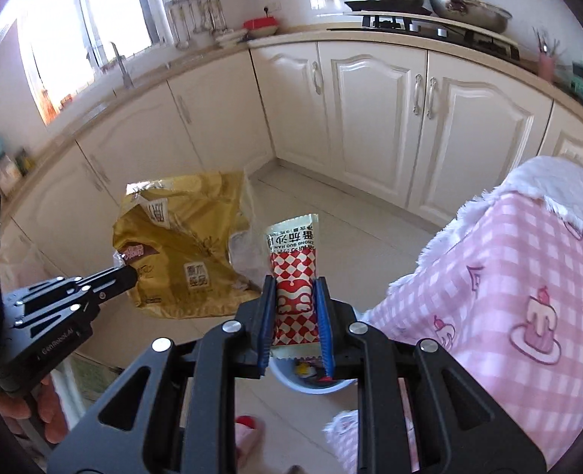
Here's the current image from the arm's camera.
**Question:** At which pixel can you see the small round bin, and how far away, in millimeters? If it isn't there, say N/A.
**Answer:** (x=312, y=382), 594 mm

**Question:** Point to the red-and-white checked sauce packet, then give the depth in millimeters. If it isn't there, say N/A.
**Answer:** (x=294, y=280), 114 mm

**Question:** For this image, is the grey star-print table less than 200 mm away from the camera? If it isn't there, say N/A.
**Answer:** N/A

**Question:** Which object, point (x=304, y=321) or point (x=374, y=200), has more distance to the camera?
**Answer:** Farther: point (x=374, y=200)

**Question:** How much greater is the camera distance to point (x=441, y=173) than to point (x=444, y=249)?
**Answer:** By about 421 mm.

